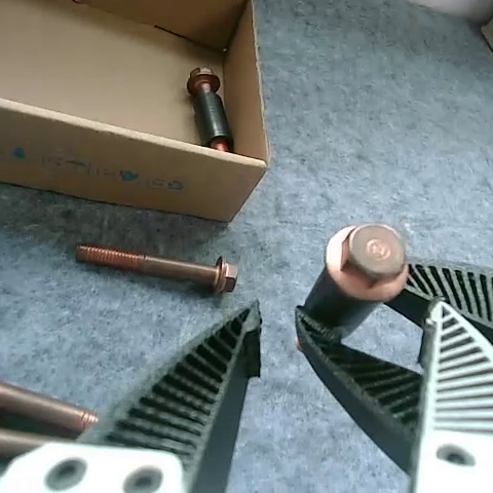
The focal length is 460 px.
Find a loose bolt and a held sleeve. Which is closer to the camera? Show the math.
Loose bolt: pixel (156, 265), depth ~ 22.1 cm
Held sleeve: pixel (335, 296), depth ~ 11.5 cm
Depths: 11.5 < 22.1
Closer to the camera: held sleeve
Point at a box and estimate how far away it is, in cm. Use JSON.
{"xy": [115, 169], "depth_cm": 21.4}
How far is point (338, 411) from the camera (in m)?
0.233
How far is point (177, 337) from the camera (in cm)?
21.6
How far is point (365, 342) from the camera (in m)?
0.261
